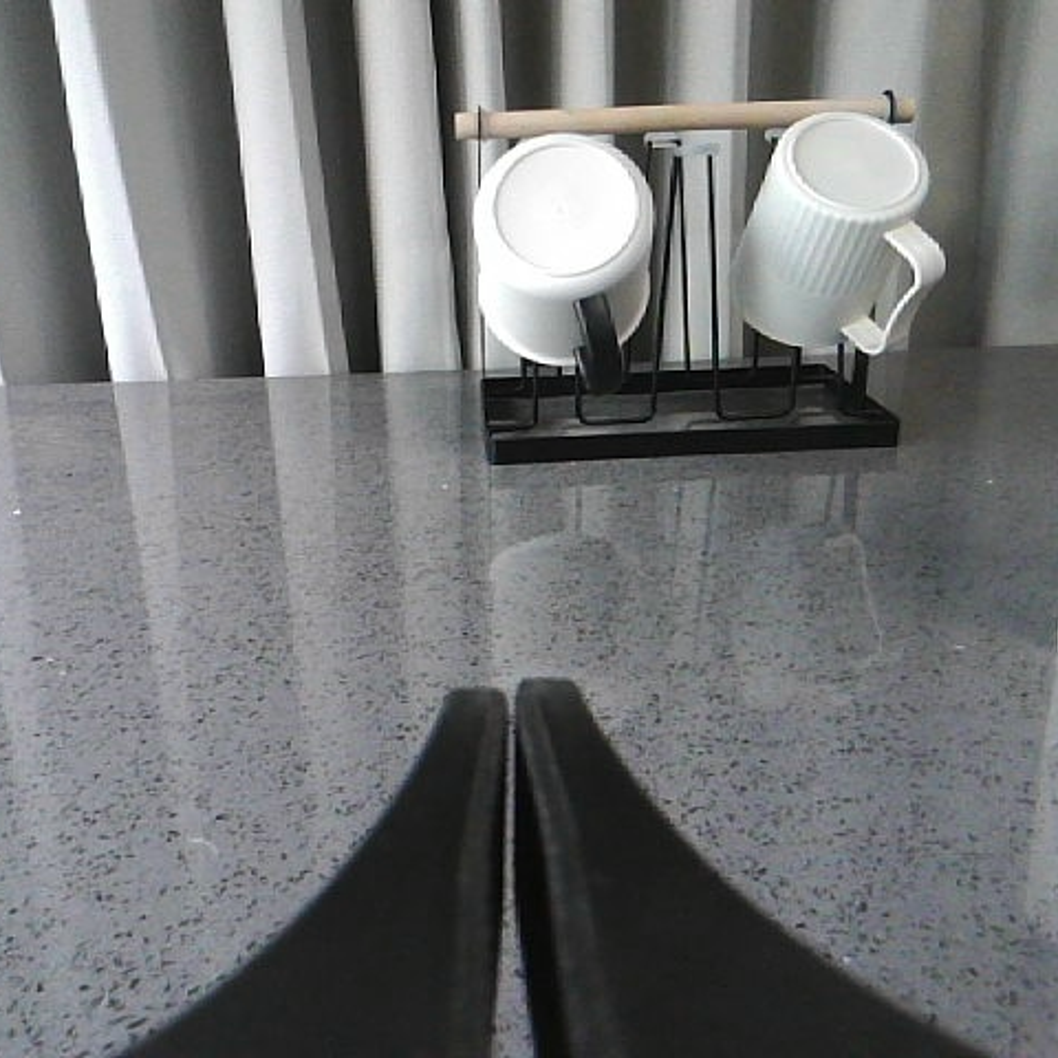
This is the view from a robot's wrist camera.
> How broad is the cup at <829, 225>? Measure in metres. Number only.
0.100
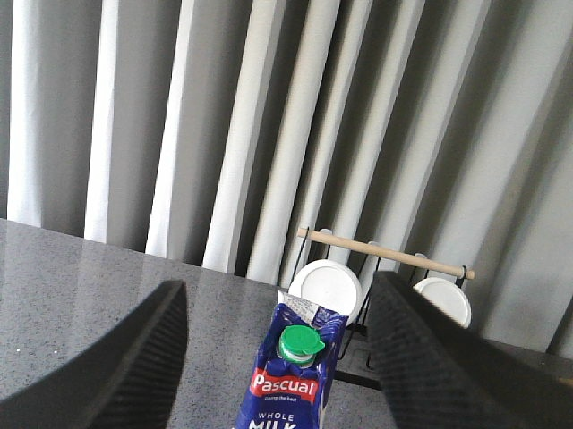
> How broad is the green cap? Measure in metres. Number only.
0.035
